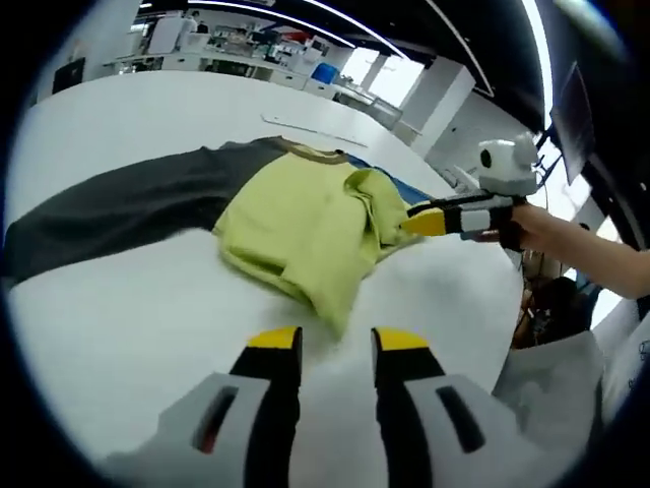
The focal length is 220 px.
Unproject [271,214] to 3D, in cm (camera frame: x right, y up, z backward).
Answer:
(-6.0, 2.4, -19.8)

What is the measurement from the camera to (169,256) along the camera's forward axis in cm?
12.3

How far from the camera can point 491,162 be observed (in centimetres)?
18.9

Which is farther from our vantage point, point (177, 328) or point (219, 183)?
point (219, 183)

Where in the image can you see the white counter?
[122, 306]

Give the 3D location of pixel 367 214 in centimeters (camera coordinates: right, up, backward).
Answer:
(3.6, 2.7, -23.3)

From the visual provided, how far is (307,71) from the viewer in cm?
187.8

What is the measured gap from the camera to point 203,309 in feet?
0.376

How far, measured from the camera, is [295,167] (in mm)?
279

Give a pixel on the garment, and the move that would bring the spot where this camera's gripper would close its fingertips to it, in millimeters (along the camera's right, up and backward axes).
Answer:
[304, 224], offset (-28, 65, -85)

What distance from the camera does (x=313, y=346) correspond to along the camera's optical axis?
0.439 ft

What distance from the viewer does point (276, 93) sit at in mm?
623

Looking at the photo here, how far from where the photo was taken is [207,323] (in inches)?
4.33

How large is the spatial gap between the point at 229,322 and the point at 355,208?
0.168m

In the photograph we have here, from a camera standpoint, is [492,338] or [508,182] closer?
[508,182]

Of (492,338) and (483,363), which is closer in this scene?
(483,363)

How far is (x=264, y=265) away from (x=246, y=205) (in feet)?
0.218

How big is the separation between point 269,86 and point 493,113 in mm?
5382

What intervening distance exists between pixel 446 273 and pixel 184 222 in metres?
0.326
